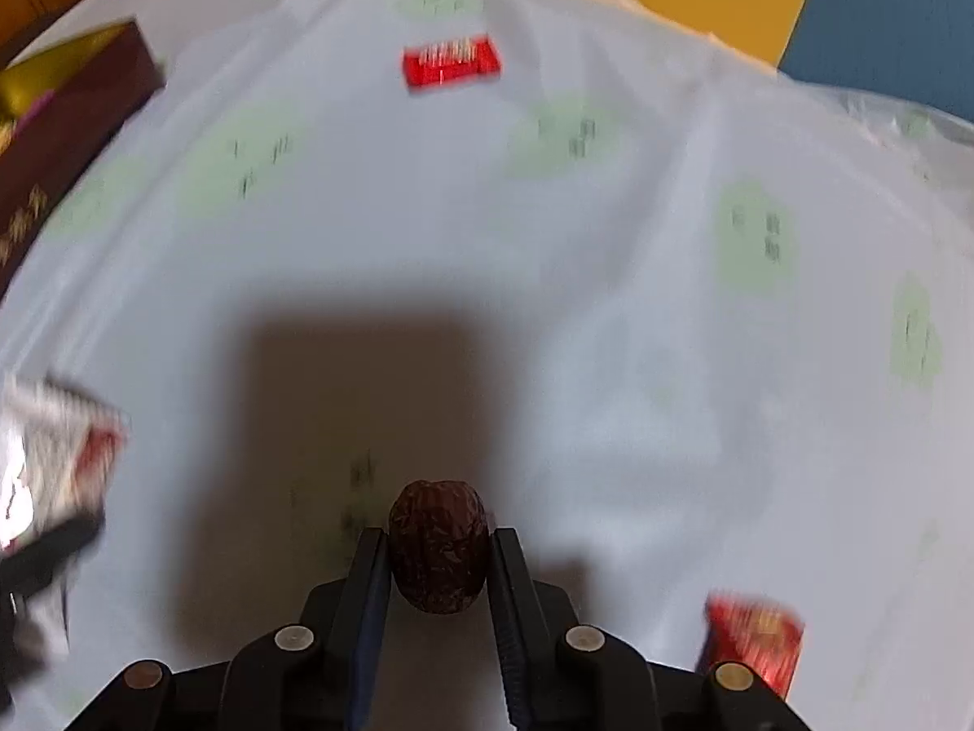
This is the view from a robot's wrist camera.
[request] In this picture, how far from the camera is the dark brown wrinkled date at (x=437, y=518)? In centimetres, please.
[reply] Approximately 10.8 cm.
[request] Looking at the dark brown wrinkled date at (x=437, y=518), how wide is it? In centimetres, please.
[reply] roughly 2.2 cm
